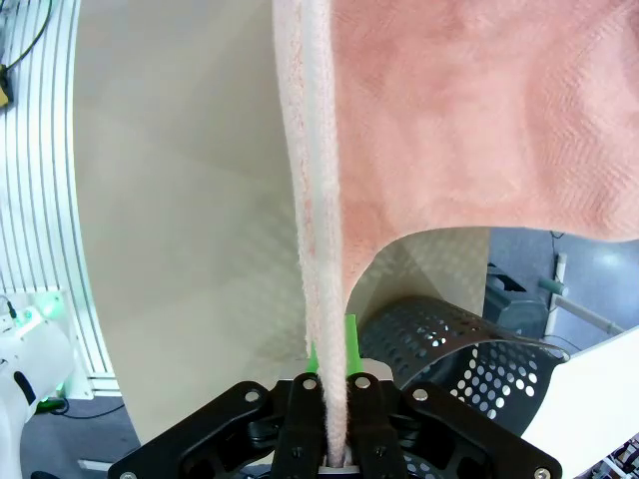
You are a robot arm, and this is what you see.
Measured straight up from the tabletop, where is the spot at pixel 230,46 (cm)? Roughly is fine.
Roughly 0 cm
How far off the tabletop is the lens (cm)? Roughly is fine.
Roughly 46 cm
